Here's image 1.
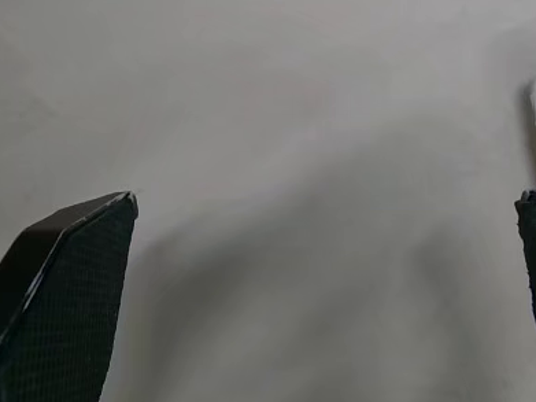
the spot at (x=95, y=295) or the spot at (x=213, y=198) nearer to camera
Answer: Of the spot at (x=95, y=295) and the spot at (x=213, y=198), the shallower in depth is the spot at (x=95, y=295).
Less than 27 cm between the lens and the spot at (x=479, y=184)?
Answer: yes
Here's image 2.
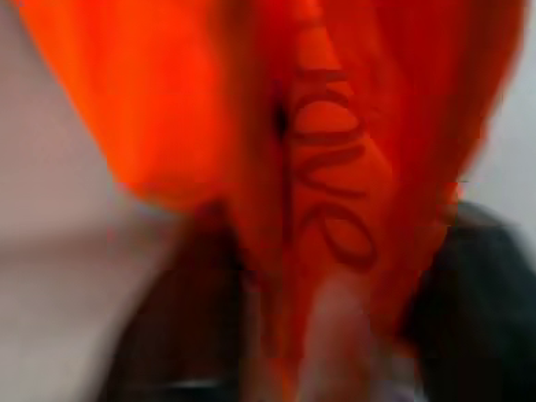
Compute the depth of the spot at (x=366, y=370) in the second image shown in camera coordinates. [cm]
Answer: Seen from the camera, the spot at (x=366, y=370) in the second image shown lies at a depth of 8.8 cm.
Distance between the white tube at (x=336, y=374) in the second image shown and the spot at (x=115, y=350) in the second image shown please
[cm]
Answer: The 3D distance between the white tube at (x=336, y=374) in the second image shown and the spot at (x=115, y=350) in the second image shown comes to 3.6 cm.
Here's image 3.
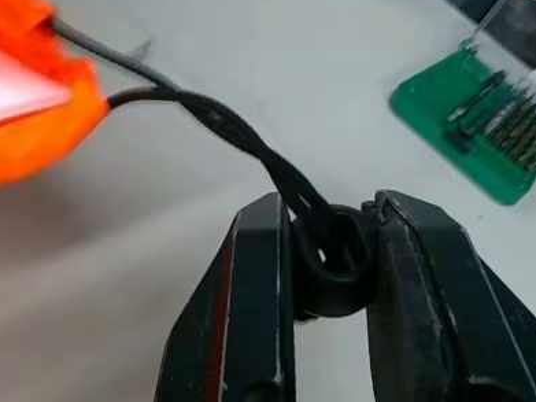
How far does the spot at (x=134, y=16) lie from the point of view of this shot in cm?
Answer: The camera depth at the spot at (x=134, y=16) is 29.6 cm.
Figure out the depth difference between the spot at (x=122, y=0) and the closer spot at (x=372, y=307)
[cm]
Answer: The extra depth of the spot at (x=122, y=0) over the spot at (x=372, y=307) is 21.4 cm.
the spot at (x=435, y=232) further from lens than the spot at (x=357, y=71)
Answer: no
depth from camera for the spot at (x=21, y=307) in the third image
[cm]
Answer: Seen from the camera, the spot at (x=21, y=307) in the third image lies at a depth of 17.3 cm.
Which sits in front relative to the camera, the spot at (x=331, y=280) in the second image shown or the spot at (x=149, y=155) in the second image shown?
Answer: Comparing the spot at (x=331, y=280) in the second image shown with the spot at (x=149, y=155) in the second image shown, the nearer to the camera is the spot at (x=331, y=280) in the second image shown.
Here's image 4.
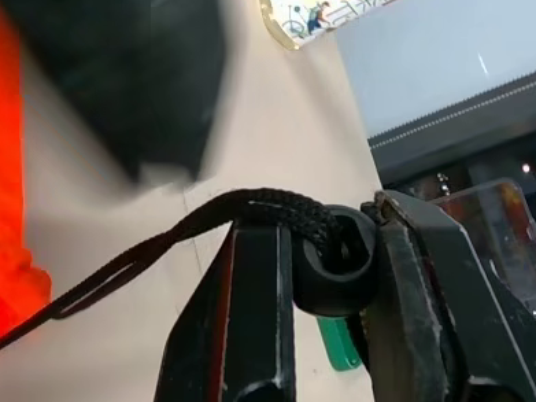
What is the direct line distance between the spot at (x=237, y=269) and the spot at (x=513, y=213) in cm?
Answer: The distance of the spot at (x=237, y=269) from the spot at (x=513, y=213) is about 44.9 cm.
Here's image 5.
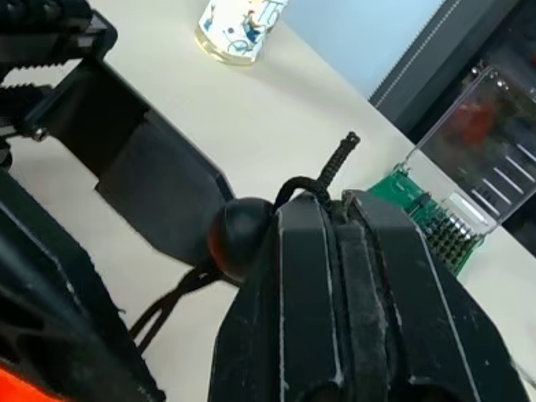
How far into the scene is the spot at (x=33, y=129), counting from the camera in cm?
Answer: The camera is separated from the spot at (x=33, y=129) by 15.0 cm.
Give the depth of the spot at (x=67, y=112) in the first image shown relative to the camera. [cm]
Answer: Looking through the camera, the spot at (x=67, y=112) in the first image shown is about 18.5 cm away.
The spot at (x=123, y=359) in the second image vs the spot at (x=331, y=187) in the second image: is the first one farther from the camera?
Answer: no
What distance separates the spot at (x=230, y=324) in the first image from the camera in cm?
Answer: The range from the camera to the spot at (x=230, y=324) in the first image is 14.3 cm.
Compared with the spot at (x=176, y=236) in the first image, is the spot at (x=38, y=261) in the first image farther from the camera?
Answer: no
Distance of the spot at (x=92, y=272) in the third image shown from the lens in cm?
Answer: The spot at (x=92, y=272) in the third image shown is at a depth of 19.1 cm.
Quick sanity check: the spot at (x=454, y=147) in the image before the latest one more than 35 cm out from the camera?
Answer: yes
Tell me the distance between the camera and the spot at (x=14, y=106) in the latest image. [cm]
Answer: By my estimate, the spot at (x=14, y=106) in the latest image is 14.4 cm from the camera.
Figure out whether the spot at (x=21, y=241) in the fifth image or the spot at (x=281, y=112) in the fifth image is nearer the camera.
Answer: Between the spot at (x=281, y=112) in the fifth image and the spot at (x=21, y=241) in the fifth image, the lens is nearest to the spot at (x=21, y=241) in the fifth image.
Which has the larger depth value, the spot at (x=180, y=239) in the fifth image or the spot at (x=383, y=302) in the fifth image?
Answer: For the spot at (x=180, y=239) in the fifth image versus the spot at (x=383, y=302) in the fifth image, the deeper object is the spot at (x=180, y=239) in the fifth image.
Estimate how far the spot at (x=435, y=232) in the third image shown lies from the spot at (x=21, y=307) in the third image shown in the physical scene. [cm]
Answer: The straight-line distance between the spot at (x=21, y=307) in the third image shown and the spot at (x=435, y=232) in the third image shown is 14.2 cm.
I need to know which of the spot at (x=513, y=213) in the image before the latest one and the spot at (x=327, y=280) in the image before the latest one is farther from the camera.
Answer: From the camera's viewpoint, the farther of the spot at (x=513, y=213) in the image before the latest one and the spot at (x=327, y=280) in the image before the latest one is the spot at (x=513, y=213) in the image before the latest one.
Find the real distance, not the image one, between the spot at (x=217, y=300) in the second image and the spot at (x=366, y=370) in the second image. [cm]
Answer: The straight-line distance between the spot at (x=217, y=300) in the second image and the spot at (x=366, y=370) in the second image is 3.3 cm.
